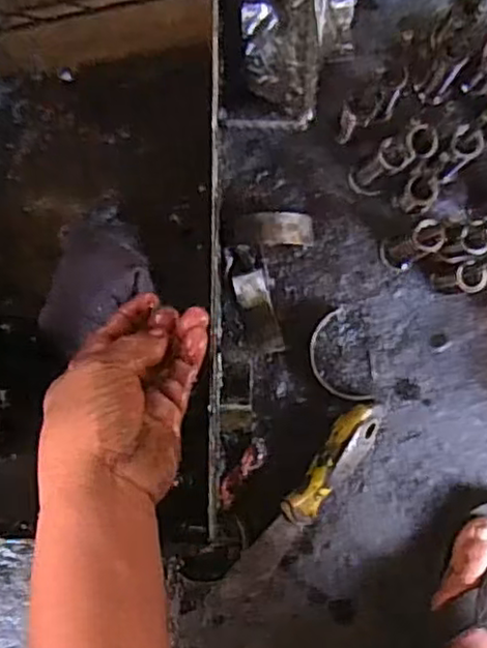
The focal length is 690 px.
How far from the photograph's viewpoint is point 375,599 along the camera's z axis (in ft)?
1.734

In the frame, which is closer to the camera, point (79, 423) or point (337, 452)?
point (79, 423)

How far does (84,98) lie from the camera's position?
21.37 inches

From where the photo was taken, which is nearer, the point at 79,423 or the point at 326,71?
the point at 79,423

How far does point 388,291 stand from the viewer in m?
0.555

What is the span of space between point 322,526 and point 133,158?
320 millimetres

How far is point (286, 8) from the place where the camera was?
0.542 m

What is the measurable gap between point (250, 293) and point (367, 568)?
23.4cm

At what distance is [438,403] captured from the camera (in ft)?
1.794

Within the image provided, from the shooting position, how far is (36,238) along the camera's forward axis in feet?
1.748

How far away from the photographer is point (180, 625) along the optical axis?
1.750 ft

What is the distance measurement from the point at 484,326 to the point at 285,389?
16.7 cm

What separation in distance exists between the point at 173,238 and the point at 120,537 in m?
0.274

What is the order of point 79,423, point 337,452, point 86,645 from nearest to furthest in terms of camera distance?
point 86,645 → point 79,423 → point 337,452

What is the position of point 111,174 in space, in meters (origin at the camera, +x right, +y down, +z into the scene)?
(-0.099, -0.110, 0.542)

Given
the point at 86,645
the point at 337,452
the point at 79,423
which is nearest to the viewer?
the point at 86,645

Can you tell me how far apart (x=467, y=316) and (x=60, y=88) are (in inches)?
14.01

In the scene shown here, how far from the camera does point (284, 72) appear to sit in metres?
0.540

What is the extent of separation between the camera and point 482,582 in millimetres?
502

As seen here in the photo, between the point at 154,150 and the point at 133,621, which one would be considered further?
the point at 154,150

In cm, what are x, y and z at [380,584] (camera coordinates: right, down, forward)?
(10.9, 20.6, 52.5)

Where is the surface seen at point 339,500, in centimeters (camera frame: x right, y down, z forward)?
(7.7, 14.2, 54.1)

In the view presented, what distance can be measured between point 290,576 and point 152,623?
25.5 centimetres
